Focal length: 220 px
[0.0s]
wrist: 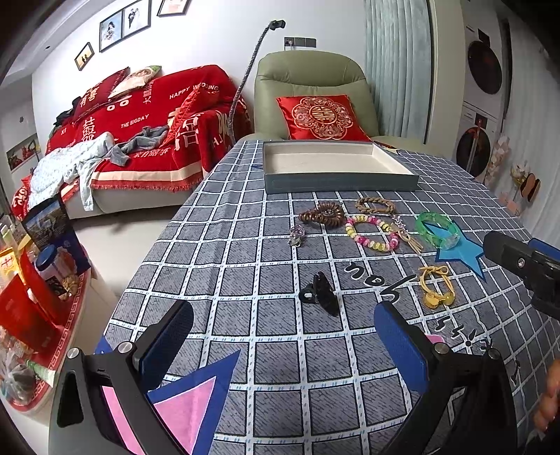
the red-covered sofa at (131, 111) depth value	1.21 metres
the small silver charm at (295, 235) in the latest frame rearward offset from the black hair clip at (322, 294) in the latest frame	0.08 metres
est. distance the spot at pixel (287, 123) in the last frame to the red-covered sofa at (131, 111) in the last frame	1.35 metres
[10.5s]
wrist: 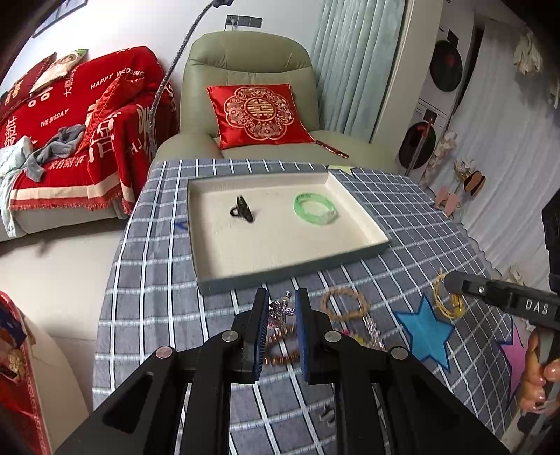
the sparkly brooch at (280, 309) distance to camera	0.13 metres
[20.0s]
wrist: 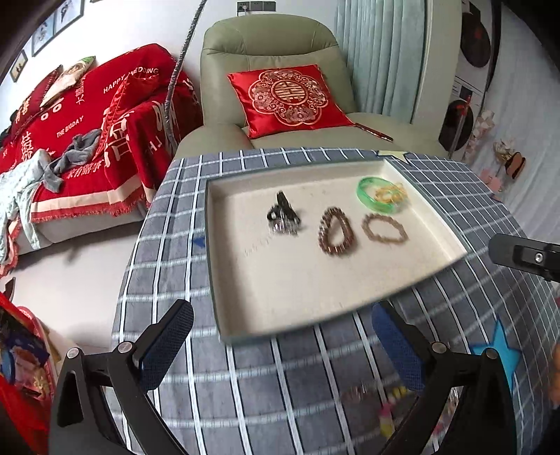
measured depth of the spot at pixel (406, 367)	0.06 metres
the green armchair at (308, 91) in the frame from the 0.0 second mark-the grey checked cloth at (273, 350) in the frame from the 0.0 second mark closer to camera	The grey checked cloth
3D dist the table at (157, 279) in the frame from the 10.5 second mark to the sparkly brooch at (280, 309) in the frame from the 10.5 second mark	0.19 metres
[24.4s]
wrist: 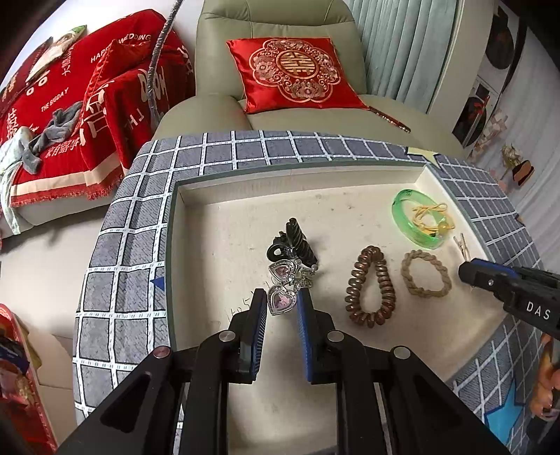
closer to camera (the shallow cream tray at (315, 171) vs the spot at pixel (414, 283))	The spot at pixel (414, 283)
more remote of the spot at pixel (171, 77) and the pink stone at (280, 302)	The spot at pixel (171, 77)
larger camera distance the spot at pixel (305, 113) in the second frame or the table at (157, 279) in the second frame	The spot at pixel (305, 113) in the second frame
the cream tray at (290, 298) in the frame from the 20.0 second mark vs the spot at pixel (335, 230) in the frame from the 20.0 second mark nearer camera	The cream tray at (290, 298) in the frame from the 20.0 second mark
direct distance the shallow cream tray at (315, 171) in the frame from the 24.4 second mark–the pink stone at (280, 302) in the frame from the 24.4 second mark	0.13 metres
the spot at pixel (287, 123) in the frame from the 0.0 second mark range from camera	1.01 metres
